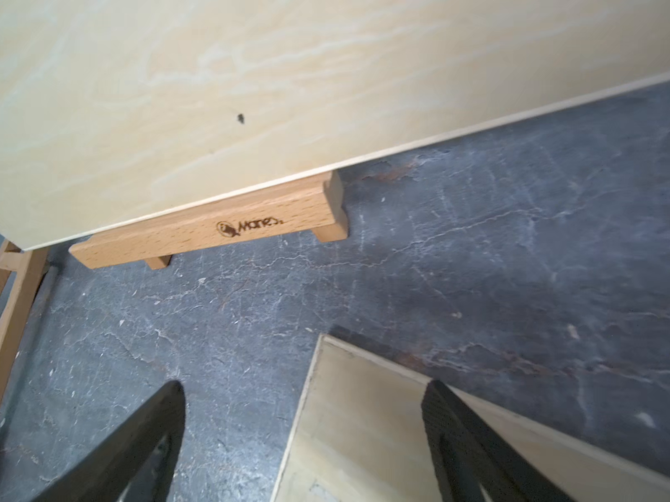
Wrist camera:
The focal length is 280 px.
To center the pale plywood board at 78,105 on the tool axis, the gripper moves 11.3 centimetres left and 8.3 centimetres up.
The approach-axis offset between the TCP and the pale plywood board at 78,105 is 8.8 centimetres.
